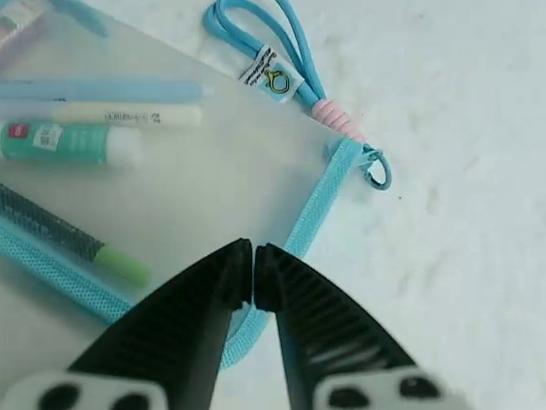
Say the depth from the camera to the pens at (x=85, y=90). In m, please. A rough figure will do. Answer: 0.22m
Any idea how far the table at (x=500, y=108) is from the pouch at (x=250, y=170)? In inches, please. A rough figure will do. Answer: 6in
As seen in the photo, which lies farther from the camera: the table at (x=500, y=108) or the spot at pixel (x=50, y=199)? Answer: the table at (x=500, y=108)
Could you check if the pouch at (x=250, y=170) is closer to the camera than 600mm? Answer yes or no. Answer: yes
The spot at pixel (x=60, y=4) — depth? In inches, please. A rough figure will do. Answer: 10in
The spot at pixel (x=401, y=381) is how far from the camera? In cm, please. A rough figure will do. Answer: 8cm
